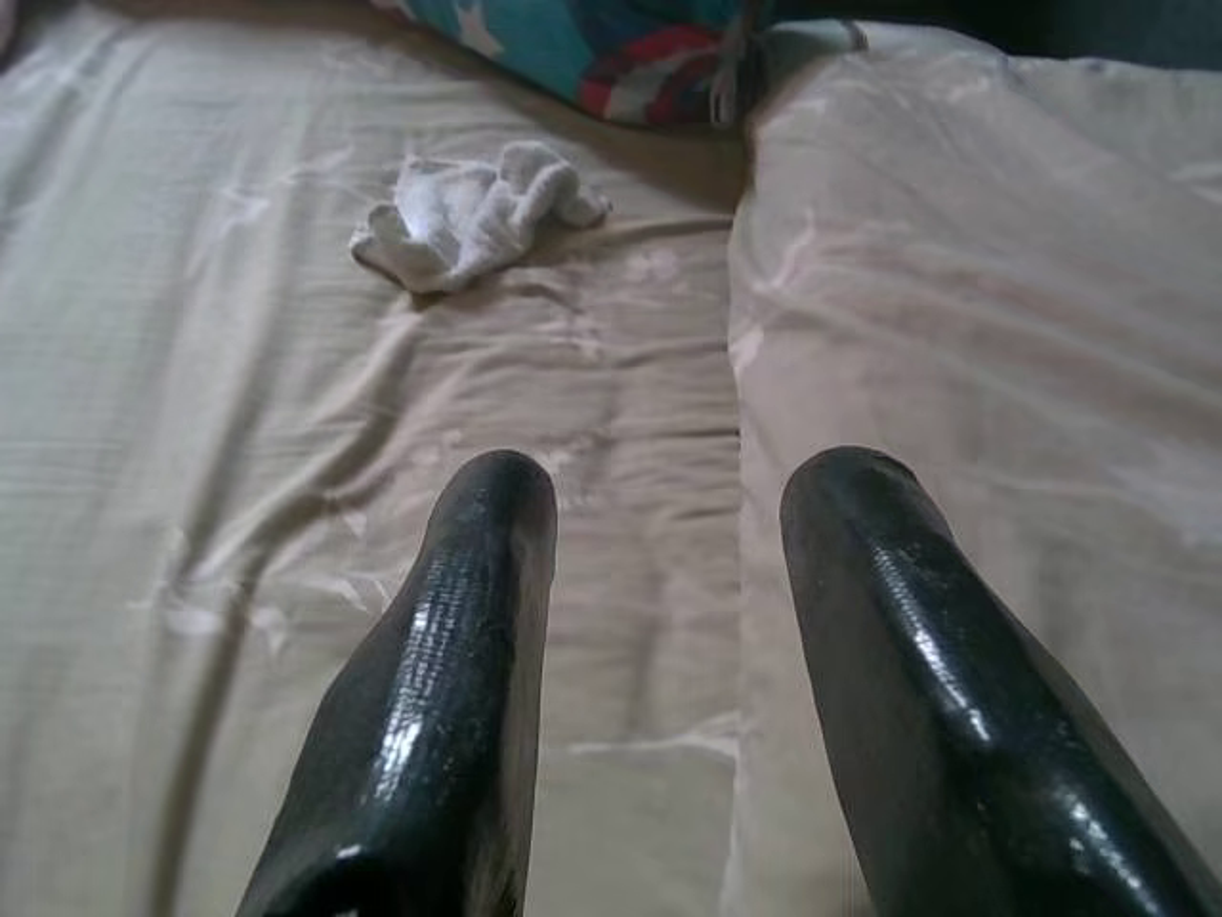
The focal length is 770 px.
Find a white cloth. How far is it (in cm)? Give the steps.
Pixel: (461, 220)
Edges: (359, 260), (566, 161)
Span in pixels = sqrt((566 - 359)**2 + (260 - 161)**2) = 229 px
Actual span ~ 18.0 cm
Distance from the camera = focal length * actual span / span in pixels = 770 * 18.0 / 229 = 60.5 cm
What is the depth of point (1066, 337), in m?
0.369
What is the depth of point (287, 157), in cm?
67.6
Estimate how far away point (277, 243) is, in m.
0.600
